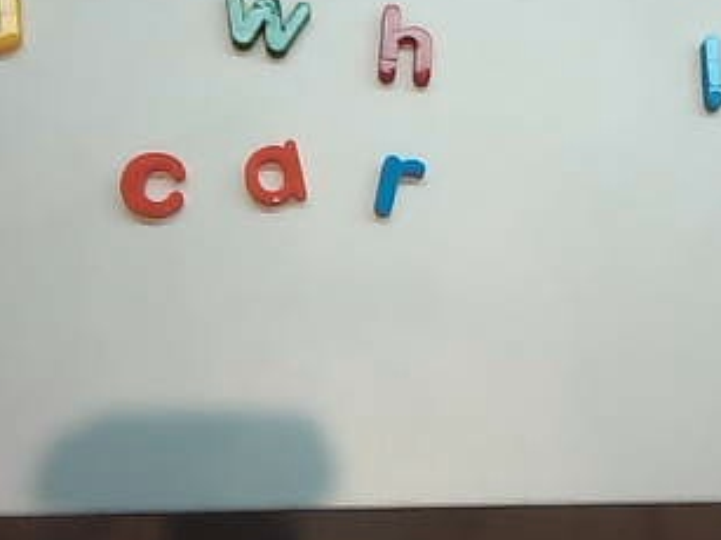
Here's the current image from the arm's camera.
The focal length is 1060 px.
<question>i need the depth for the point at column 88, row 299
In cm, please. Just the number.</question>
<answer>39.4</answer>
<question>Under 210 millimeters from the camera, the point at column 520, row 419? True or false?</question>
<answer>False</answer>
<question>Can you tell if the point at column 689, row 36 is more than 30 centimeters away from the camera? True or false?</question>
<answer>True</answer>
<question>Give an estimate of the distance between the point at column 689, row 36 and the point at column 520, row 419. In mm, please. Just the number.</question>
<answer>177</answer>
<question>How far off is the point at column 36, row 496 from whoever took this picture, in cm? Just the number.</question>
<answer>37.8</answer>
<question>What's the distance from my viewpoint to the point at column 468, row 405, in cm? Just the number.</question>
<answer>39.1</answer>
